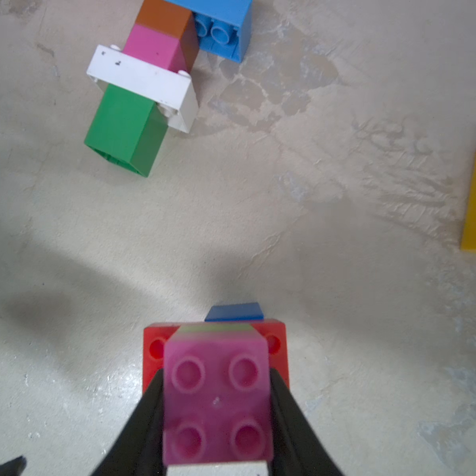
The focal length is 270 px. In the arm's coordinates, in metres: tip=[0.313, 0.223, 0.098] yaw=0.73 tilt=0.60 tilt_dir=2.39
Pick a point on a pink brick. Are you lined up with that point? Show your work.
Pink brick: pixel (216, 362)
Going straight down, the gripper lands at: (220, 388)
Offset right in the picture: about 0.000 m
Offset up in the picture: about 0.012 m
Picture right, in the arm's axes = (cos(yaw), sin(yaw)) = (cos(0.73), sin(0.73)) = (0.745, 0.667)
Picture up, in the arm's axes = (-sin(yaw), cos(yaw)) = (-0.667, 0.745)
Move = offset right * picture right + offset up * picture up = 0.000 * (0.745, 0.667) + 0.012 * (-0.667, 0.745) = (-0.008, 0.009) m
Goal = tip + move = (0.313, 0.223) + (-0.008, 0.009) = (0.305, 0.232) m
Distance to move = sqrt((-0.008)^2 + 0.009^2) = 0.012 m
Lined up (within 0.02 m)? 0.012 < 0.02, so yes
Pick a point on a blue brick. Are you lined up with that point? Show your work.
Blue brick: pixel (221, 17)
Going straight down, the gripper lands at: (220, 388)
Offset right in the picture: about -0.002 m
Offset up in the picture: about 0.183 m
Picture right, in the arm's axes = (cos(yaw), sin(yaw)) = (cos(0.73), sin(0.73)) = (0.745, 0.667)
Picture up, in the arm's axes = (-sin(yaw), cos(yaw)) = (-0.667, 0.745)
Move = offset right * picture right + offset up * picture up = -0.002 * (0.745, 0.667) + 0.183 * (-0.667, 0.745) = (-0.124, 0.135) m
Goal = tip + move = (0.313, 0.223) + (-0.124, 0.135) = (0.189, 0.358) m
Distance to move = sqrt((-0.124)^2 + 0.135^2) = 0.183 m
Lined up (within 0.02 m)? 0.183 >= 0.02, so no
